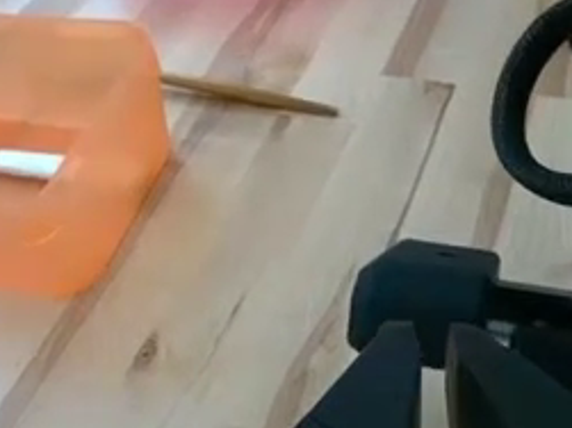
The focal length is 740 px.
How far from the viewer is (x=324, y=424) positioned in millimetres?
72

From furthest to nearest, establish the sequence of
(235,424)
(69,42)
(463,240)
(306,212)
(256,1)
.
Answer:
1. (256,1)
2. (69,42)
3. (306,212)
4. (463,240)
5. (235,424)

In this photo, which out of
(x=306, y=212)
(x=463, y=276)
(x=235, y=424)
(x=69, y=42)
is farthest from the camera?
(x=69, y=42)

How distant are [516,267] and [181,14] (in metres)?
0.287

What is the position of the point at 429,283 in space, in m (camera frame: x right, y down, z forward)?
(0.040, 0.019, 0.204)

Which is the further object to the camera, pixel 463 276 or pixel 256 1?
pixel 256 1

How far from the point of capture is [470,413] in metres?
0.083

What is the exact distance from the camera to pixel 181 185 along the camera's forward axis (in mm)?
381

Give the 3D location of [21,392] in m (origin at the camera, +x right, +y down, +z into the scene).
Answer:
(-0.107, 0.074, 0.314)

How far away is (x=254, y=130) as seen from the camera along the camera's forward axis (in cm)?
40.1

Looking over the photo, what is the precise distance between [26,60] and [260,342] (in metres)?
0.210

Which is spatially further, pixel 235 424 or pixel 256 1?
pixel 256 1

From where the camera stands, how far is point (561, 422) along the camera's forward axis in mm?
70

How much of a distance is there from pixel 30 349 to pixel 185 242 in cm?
8.1

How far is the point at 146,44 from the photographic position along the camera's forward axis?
0.361 meters

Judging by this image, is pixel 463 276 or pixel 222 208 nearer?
pixel 463 276

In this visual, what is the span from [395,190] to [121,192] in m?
0.129

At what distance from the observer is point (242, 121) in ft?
1.334

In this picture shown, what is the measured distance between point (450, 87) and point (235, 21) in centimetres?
15.2

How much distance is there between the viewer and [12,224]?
297 mm

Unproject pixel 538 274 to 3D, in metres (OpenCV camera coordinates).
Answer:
(0.109, 0.026, 0.307)

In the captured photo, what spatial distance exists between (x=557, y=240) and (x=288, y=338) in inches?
4.96

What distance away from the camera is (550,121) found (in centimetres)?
36.8
